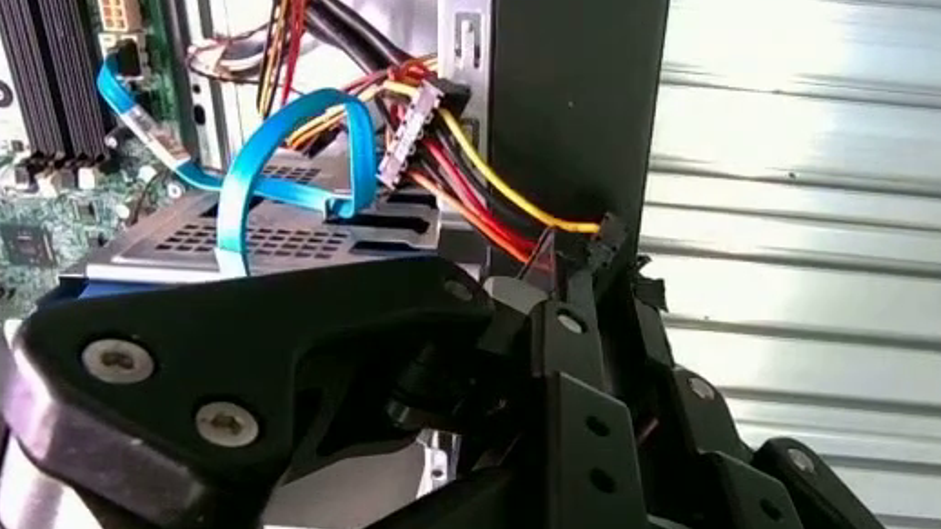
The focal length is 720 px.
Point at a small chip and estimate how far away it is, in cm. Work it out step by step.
Pixel: (26, 240)
Edge pixels: (4, 245), (49, 245)
Apparent size = 49 − 4 = 45 px
Physical size ≈ 2.3 cm
Distance from the camera = focal length × physical size / apparent size = 720 × 2.3 / 45 = 36.8 cm
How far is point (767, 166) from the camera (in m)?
0.334
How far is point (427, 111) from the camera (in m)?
0.150
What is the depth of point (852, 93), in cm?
31.6
